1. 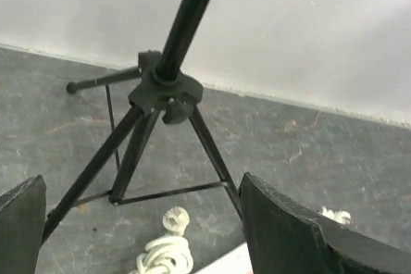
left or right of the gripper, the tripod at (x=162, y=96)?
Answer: right
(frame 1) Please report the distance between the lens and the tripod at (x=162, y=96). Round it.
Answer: 33 cm
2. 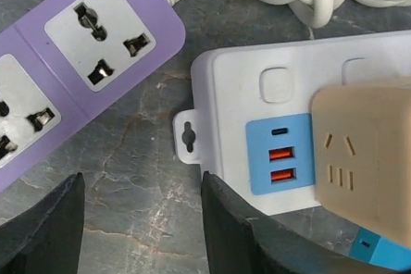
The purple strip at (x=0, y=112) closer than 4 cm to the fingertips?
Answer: nope
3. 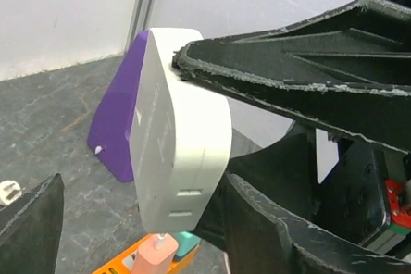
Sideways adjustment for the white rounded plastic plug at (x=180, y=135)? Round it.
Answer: 1 cm to the right
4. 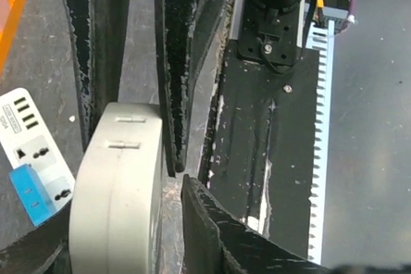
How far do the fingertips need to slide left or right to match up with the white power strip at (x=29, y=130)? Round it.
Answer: 12 cm to the left
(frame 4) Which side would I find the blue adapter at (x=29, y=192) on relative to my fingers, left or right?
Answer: left
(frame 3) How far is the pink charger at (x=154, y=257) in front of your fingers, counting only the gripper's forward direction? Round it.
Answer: 8 cm
